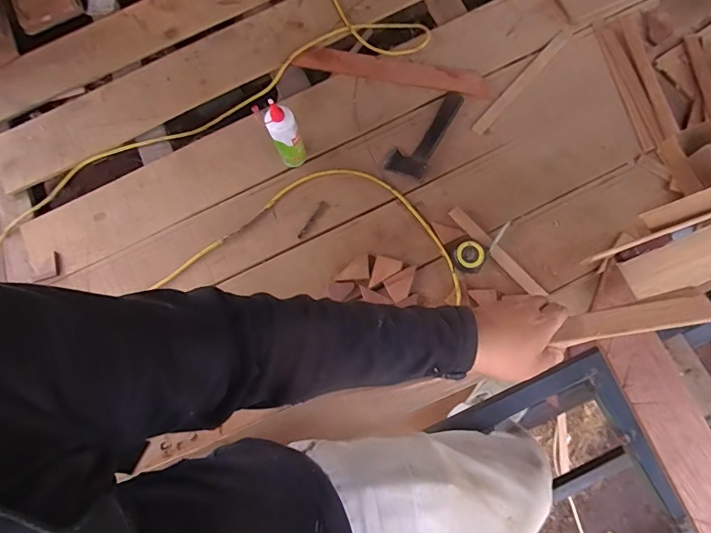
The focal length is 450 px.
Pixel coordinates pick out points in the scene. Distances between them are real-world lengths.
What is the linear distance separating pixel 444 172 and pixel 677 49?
69.4 cm

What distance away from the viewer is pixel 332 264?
43.18 inches

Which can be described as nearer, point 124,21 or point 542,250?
point 542,250

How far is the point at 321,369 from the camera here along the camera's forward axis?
1.288ft

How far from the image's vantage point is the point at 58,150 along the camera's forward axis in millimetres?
1190

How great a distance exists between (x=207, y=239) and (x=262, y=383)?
2.682ft

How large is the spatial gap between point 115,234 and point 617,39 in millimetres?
1409

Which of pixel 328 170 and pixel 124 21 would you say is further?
pixel 124 21

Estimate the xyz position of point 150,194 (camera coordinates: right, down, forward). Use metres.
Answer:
(-0.531, -0.186, 1.158)

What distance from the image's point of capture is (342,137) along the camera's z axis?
117.7 cm

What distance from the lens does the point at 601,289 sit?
542 millimetres

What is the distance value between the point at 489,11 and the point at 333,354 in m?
1.201

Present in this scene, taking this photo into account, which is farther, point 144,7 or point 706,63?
point 144,7

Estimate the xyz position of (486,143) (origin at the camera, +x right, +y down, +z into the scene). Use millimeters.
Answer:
(335, -314, 1144)

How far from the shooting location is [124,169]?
1.227m

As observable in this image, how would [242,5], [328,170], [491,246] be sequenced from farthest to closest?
1. [242,5]
2. [328,170]
3. [491,246]

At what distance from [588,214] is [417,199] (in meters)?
0.407

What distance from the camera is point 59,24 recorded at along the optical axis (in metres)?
1.304

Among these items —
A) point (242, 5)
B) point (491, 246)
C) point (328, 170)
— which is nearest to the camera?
point (491, 246)

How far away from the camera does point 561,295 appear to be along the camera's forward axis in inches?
21.46

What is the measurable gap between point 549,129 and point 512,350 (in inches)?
35.89

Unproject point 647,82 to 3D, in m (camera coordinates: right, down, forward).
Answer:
(0.750, -0.472, 1.150)

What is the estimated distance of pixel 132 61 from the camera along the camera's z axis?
1243mm
